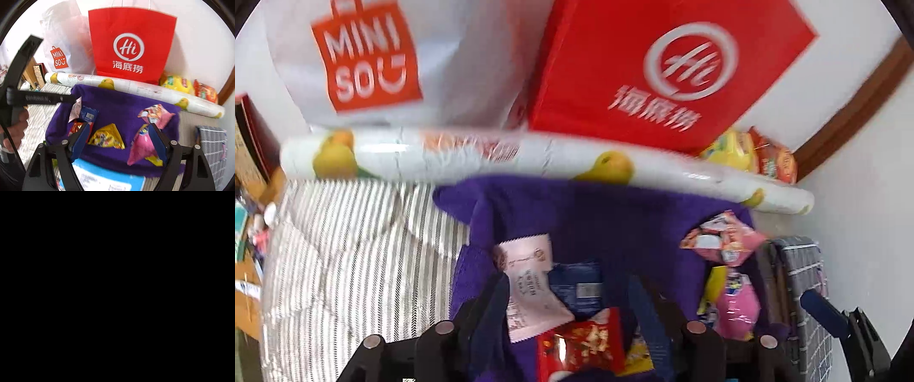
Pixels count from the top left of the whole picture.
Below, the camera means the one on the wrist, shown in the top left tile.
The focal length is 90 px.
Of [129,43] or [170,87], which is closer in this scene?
[129,43]

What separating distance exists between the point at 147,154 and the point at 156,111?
0.346 feet

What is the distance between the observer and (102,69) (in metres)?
0.30

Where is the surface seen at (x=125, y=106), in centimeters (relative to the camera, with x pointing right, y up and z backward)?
(1.8, -1.9, -27.3)

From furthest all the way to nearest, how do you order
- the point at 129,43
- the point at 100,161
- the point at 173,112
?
the point at 173,112, the point at 129,43, the point at 100,161

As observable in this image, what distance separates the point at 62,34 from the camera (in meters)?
0.18

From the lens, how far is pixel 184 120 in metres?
0.25

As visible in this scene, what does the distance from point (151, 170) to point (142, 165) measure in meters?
0.03

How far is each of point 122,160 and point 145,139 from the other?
8.0 cm

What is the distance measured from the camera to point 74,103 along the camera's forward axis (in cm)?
24.5

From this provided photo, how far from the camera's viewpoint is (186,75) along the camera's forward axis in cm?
32.3

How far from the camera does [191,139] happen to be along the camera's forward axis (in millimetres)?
206

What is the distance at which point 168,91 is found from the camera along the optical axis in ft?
0.79

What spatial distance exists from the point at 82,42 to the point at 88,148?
0.32m

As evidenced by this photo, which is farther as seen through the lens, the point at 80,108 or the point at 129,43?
the point at 80,108

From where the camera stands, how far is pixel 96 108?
10.57 inches

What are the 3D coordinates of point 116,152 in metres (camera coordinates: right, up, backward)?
(-0.006, -0.124, -0.190)
